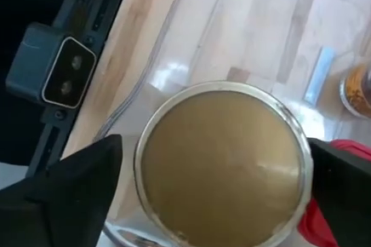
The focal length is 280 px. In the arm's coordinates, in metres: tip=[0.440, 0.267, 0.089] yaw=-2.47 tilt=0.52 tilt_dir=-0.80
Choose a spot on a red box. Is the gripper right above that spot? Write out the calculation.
Red box: at (316, 223)
Going straight down, the gripper lands at: (214, 148)
Error right in the picture ≈ 0.042 m
Error up in the picture ≈ -0.031 m
Picture right, in the arm's axes = (cos(yaw), sin(yaw)) = (cos(-2.47), sin(-2.47)) = (-0.783, -0.622)
Picture up, in the arm's axes = (-sin(yaw), cos(yaw)) = (0.622, -0.783)
Move = error right · picture right + error up · picture up = 0.042 · (-0.783, -0.622) + (-0.031) · (0.622, -0.783) = (-0.052, -0.002) m
Target = tip + move = (0.440, 0.267) + (-0.052, -0.002) = (0.388, 0.265) m
Length of the move = √((-0.052)² + (-0.002)²) = 0.052 m
Lined up (within 0.02 m)? 0.052 ≥ 0.02, so no
